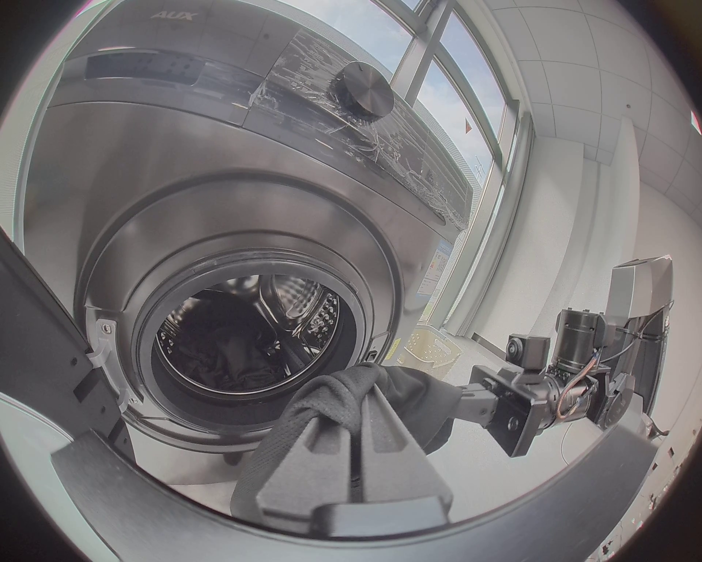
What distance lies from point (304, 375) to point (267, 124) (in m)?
0.409

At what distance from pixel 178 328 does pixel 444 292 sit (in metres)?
2.029

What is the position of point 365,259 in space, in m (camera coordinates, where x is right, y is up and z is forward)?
(0.018, 0.027, 0.243)

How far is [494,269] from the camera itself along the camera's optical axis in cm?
179.0

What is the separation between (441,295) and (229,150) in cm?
203.3

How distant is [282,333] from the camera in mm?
562

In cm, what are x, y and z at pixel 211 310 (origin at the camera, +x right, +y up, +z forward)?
(-35.6, -7.7, 41.5)

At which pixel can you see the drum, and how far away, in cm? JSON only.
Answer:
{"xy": [292, 292], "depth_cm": 54.7}

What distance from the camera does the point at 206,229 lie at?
0.133m

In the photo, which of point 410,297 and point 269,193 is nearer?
point 269,193

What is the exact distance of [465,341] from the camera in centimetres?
187.4

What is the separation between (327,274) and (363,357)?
0.202m

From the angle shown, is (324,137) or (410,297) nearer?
(324,137)

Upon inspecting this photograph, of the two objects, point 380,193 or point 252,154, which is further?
point 380,193

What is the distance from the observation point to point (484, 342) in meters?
1.879

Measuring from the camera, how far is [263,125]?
0.112 metres

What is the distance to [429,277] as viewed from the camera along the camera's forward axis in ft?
1.094

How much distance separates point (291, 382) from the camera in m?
0.358
